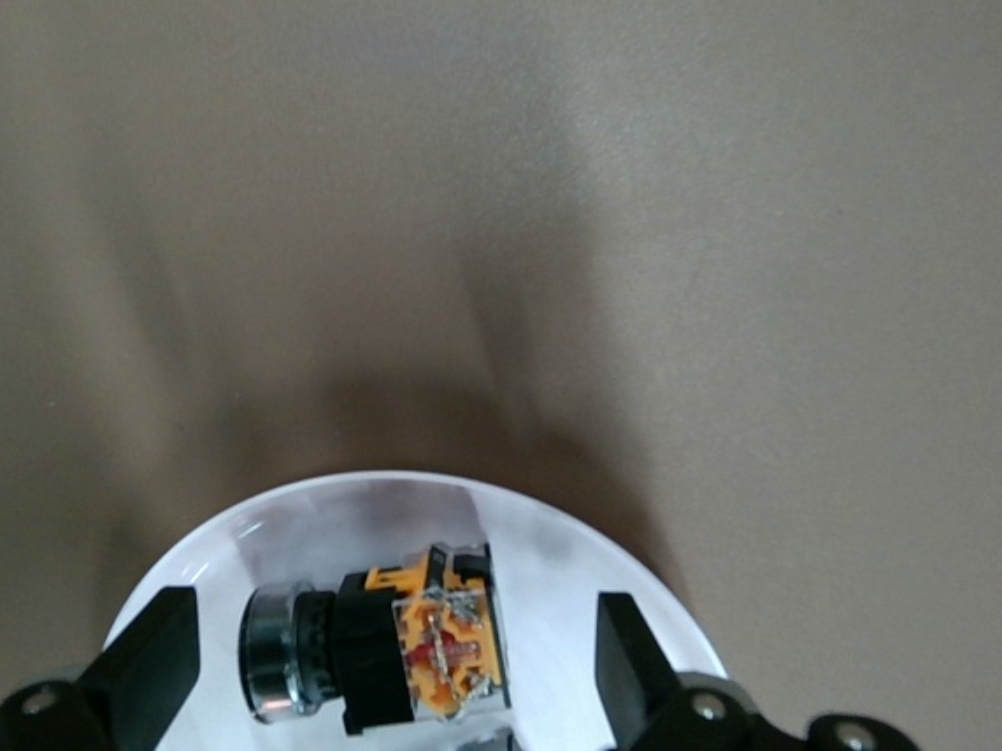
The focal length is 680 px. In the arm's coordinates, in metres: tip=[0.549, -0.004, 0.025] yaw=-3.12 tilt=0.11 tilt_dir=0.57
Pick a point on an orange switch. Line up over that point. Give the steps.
Orange switch: pixel (425, 643)
Where the gripper would land: (405, 601)
Gap right in the picture ~ 0.005 m
Gap up in the picture ~ -0.010 m
Picture right, in the arm's axes = (cos(yaw), sin(yaw)) = (cos(-3.12), sin(-3.12)) = (-1.000, -0.022)
Picture up, in the arm's axes = (-sin(yaw), cos(yaw)) = (0.022, -1.000)
Move = gap right * picture right + gap up * picture up = 0.005 * (-1.000, -0.022) + (-0.010) * (0.022, -1.000) = (-0.005, 0.010) m
New position = tip + move = (0.549, -0.004) + (-0.005, 0.010) = (0.544, 0.006) m
Length of the move = sqrt((-0.005)**2 + 0.010**2) = 0.011 m
Lined up to begin with (within 0.02 m)? 0.011 < 0.02, so yes
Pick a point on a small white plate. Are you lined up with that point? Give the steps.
Small white plate: pixel (585, 551)
Where the gripper would land: (405, 601)
Gap right in the picture ~ 0.046 m
Gap up in the picture ~ 0.003 m
Picture right, in the arm's axes = (cos(yaw), sin(yaw)) = (cos(-3.12), sin(-3.12)) = (-1.000, -0.022)
Picture up, in the arm's axes = (-sin(yaw), cos(yaw)) = (0.022, -1.000)
Move = gap right * picture right + gap up * picture up = 0.046 * (-1.000, -0.022) + 0.003 * (0.022, -1.000) = (-0.046, -0.004) m
New position = tip + move = (0.549, -0.004) + (-0.046, -0.004) = (0.503, -0.008) m
Length of the move = sqrt((-0.046)**2 + (-0.004)**2) = 0.046 m
Lined up (within 0.02 m)? 0.046 >= 0.02, so no
